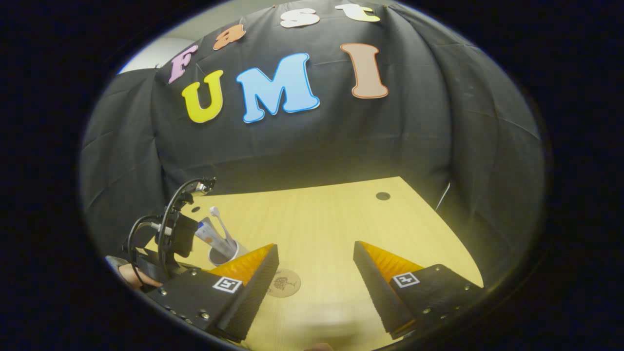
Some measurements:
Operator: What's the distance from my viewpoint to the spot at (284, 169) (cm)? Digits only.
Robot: 72.3
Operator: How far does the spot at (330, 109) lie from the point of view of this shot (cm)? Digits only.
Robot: 56.1
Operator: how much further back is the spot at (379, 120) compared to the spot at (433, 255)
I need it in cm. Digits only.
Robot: 30.5
